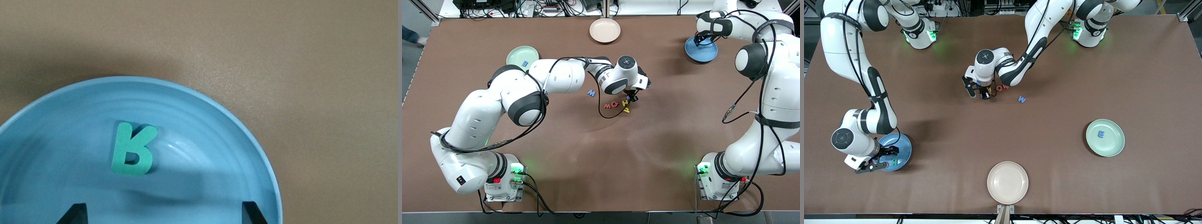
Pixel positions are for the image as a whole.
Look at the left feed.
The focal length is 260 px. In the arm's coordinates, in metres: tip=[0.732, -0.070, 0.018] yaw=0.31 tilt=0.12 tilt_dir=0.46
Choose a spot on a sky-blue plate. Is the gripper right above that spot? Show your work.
Sky-blue plate: pixel (248, 150)
Going straight down, the gripper lands at: (163, 196)
Gap right in the image ~ 0.054 m
Gap up in the image ~ 0.033 m
Image right, in the arm's axes = (cos(yaw), sin(yaw)) = (cos(0.31), sin(0.31)) = (0.952, 0.305)
Image up, in the arm's axes = (-sin(yaw), cos(yaw)) = (-0.305, 0.952)
Move = gap right * image right + gap up * image up = 0.054 * (0.952, 0.305) + 0.033 * (-0.305, 0.952) = (0.041, 0.048) m
New position = tip + move = (0.732, -0.070) + (0.041, 0.048) = (0.773, -0.022) m
Distance to move = sqrt(0.041**2 + 0.048**2) = 0.063 m
Lined up (within 0.02 m)? 0.063 >= 0.02, so no
